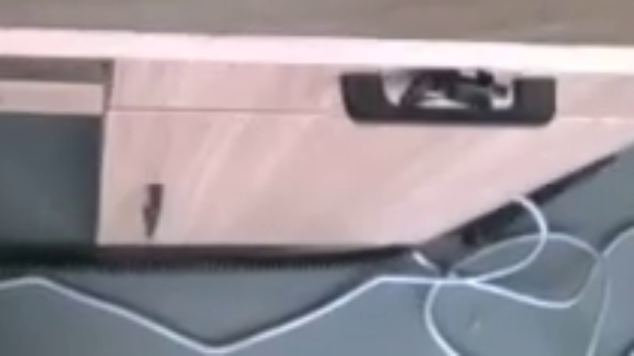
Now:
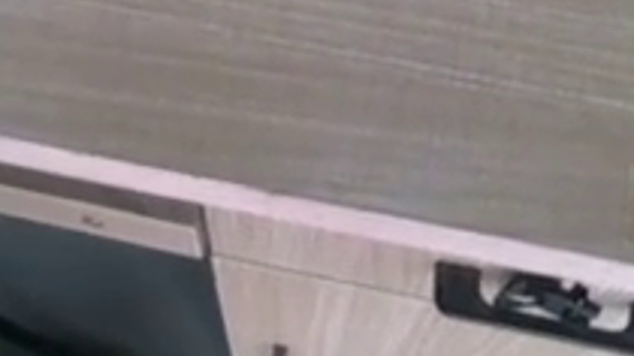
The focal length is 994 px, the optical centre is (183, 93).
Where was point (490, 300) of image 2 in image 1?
[396, 100]
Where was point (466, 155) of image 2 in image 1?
out of view
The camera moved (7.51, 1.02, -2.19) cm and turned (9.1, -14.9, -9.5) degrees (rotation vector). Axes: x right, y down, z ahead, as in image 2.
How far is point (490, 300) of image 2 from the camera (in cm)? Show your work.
In image 1: (396, 100)
Lens distortion: small
With the camera's turn undone = (396, 100) rotated by (-9.1, 14.9, 9.5) degrees = (677, 331)
Parallax in x = 677 - 490 = 187 px
Pixels from centre = 677 - 183 = 494 px
Depth = (focal length * move right - pixels from centre * move ahead) / parallax = (994 * 7.51 - 494 * (-2.19)) / 187 = (7464.94 - (-1081.86)) / 187 = 8546.8 / 187 = 45.7 cm
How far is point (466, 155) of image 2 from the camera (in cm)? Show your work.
In image 1: out of view, so can't triangulate
Estimated depth ~ 40.0 cm
